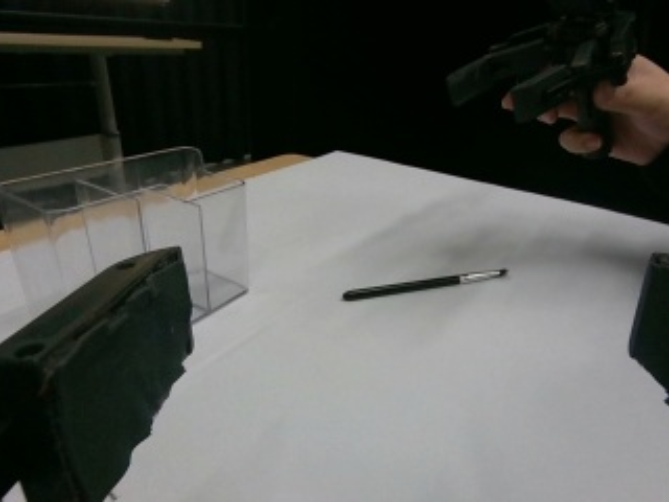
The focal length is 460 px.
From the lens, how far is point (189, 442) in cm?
22.8

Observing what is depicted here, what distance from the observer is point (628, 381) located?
273mm

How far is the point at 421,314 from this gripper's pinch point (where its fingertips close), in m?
0.23

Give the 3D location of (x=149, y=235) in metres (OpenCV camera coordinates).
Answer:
(-0.105, -0.009, 0.267)

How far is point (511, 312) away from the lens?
0.34 m

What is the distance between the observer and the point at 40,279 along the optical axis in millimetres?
256

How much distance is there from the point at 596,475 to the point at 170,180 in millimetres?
320

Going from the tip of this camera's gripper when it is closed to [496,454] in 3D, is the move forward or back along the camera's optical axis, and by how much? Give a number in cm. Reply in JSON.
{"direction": "forward", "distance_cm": 11.0}

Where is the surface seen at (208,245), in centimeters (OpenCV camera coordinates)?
(-8.3, -0.3, 30.7)

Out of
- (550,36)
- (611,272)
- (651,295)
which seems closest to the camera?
(651,295)

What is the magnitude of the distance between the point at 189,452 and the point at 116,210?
0.420 ft

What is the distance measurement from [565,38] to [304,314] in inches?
11.22

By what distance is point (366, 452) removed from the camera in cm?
22.4

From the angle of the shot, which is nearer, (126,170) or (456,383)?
(456,383)

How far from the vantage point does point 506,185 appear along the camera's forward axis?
72.7 centimetres

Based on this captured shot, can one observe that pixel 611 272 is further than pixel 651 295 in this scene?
Yes

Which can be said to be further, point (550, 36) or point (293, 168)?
point (293, 168)

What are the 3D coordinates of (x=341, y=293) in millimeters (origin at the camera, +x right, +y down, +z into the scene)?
(6, 34, 358)

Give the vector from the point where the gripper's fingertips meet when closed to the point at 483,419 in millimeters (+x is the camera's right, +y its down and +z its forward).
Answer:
(64, 85, 132)

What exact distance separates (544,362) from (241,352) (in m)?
0.20

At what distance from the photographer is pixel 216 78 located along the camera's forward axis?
296.8 centimetres

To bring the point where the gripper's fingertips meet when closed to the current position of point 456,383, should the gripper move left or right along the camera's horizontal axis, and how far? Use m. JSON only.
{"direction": "right", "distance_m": 0.056}

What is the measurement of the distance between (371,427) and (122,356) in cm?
19.0

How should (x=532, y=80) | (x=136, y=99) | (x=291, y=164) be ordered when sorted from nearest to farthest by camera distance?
1. (x=532, y=80)
2. (x=291, y=164)
3. (x=136, y=99)

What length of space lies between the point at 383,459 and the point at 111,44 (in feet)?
5.45

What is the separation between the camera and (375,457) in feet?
0.72

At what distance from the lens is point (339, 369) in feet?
0.92
